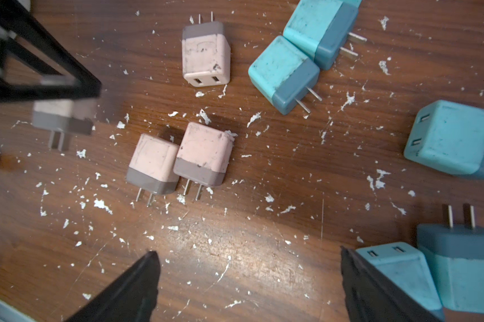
Distance and direction, both horizontal and vertical, from the gripper's aim to the teal plug at <456, 137>? Answer in meters. 0.144 m right and 0.042 m up.
Would moving the gripper 0.093 m in its pointing direction leave it still before the teal plug at <456, 137>? Nope.
